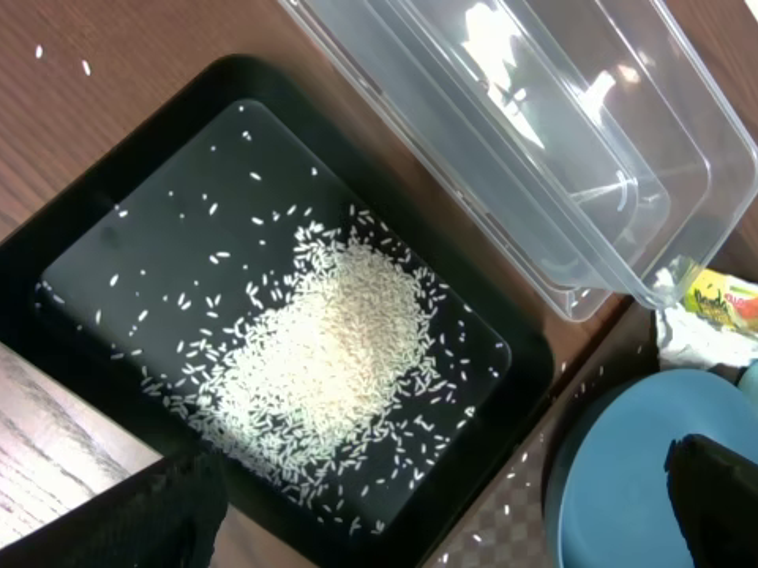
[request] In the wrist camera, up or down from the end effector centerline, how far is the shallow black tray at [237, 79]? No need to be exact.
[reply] up 5 cm
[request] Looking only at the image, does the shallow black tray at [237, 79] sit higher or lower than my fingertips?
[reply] higher
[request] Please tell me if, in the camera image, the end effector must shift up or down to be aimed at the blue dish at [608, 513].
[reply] down
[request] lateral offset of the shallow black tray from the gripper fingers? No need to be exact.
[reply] left 12 cm
